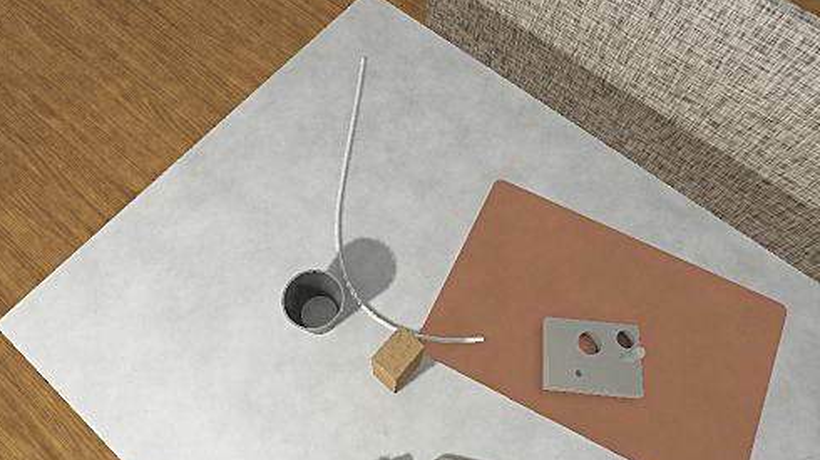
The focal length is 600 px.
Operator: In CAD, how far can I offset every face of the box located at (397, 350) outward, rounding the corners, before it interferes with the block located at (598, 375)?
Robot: Roughly 16.7 centimetres.
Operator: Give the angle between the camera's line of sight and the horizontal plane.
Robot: Roughly 68 deg.
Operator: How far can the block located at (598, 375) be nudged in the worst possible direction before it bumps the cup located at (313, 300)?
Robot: Roughly 27.9 centimetres.
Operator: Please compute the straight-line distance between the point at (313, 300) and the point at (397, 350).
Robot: Roughly 19.6 centimetres.
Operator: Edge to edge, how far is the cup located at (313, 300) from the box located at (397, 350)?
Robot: Roughly 7.3 centimetres.
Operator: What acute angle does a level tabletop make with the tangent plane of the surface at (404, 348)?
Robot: Roughly 0 deg.
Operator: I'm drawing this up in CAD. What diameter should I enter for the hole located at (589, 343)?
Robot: Roughly 3.1 centimetres.
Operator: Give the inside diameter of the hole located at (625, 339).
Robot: Roughly 2.4 centimetres.
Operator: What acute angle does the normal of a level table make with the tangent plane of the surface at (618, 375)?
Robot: Roughly 90 deg.
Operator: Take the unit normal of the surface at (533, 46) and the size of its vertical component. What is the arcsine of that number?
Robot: Roughly 0 deg.
